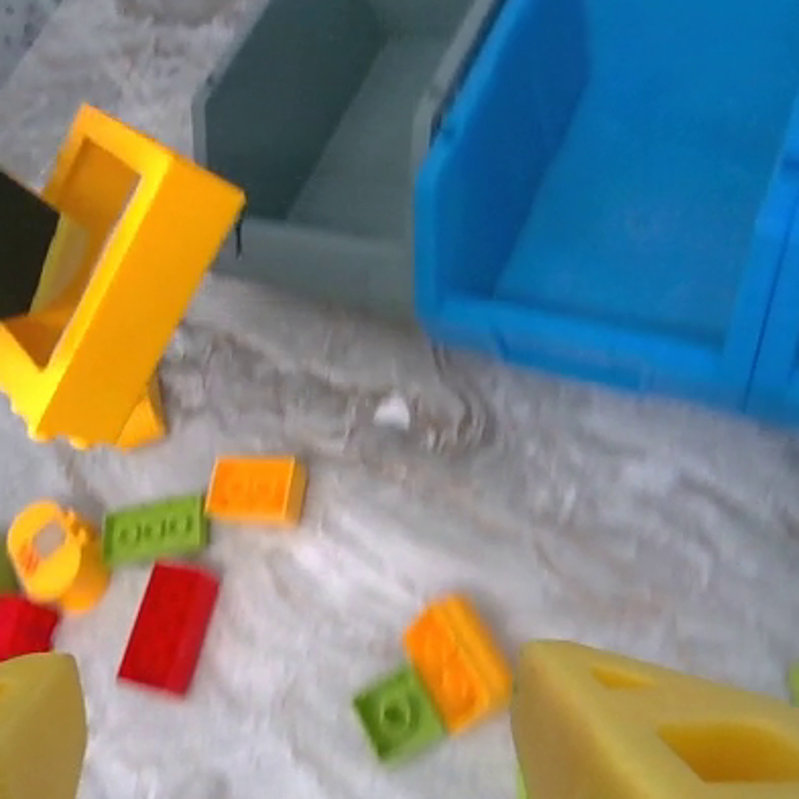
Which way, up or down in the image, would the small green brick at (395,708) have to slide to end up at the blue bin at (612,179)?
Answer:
up
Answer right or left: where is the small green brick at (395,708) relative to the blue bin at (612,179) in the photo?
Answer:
left
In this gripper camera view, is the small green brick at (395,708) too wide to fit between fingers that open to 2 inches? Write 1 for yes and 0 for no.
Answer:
0
